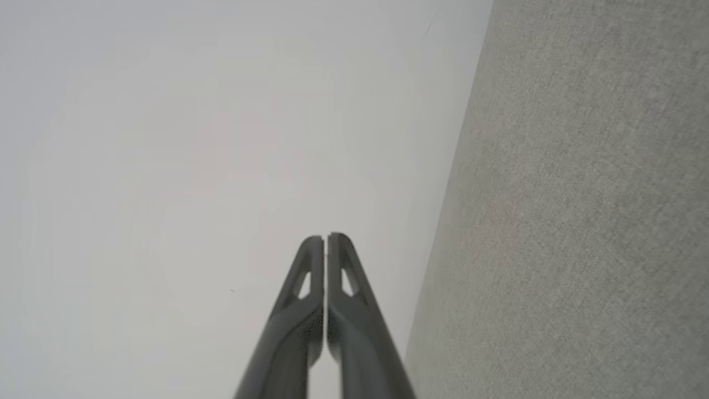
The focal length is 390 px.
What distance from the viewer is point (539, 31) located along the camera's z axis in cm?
26.4

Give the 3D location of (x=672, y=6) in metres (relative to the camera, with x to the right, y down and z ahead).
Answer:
(0.130, -0.079, 0.161)

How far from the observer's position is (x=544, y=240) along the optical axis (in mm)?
252

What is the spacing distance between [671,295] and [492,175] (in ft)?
0.580

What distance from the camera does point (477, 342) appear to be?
35.6 centimetres

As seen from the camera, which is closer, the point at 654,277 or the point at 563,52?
the point at 654,277

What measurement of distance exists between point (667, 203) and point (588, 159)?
51 mm

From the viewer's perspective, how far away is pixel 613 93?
0.194 metres

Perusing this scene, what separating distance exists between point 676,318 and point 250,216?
464 millimetres

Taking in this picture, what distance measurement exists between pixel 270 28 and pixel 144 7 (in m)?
0.144

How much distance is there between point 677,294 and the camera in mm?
164

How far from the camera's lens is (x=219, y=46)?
0.425 m

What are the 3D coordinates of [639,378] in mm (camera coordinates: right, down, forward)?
(125, 79, 183)

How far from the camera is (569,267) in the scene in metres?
0.228

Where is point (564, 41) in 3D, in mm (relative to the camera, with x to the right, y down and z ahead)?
(124, -94, 235)

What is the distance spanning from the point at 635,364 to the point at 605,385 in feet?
0.083

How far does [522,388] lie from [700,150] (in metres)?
0.192

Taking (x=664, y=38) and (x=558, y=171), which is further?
(x=558, y=171)

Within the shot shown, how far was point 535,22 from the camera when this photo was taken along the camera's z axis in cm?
26.9

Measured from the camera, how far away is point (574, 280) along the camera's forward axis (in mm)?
224

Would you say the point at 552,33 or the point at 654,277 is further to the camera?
the point at 552,33
